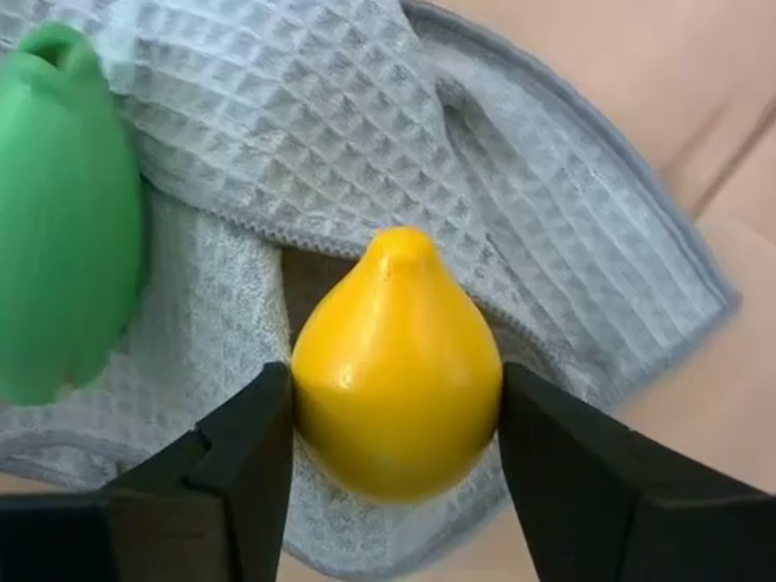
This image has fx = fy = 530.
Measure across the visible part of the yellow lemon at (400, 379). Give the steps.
Physical size ≈ 4.2 cm
Opposite edges: (324, 472), (468, 298)
Size in pixels = √((468 − 324)² + (472 − 298)²) = 226 px
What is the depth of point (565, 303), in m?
0.16
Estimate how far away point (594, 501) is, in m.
0.07
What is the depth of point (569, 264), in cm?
15.5
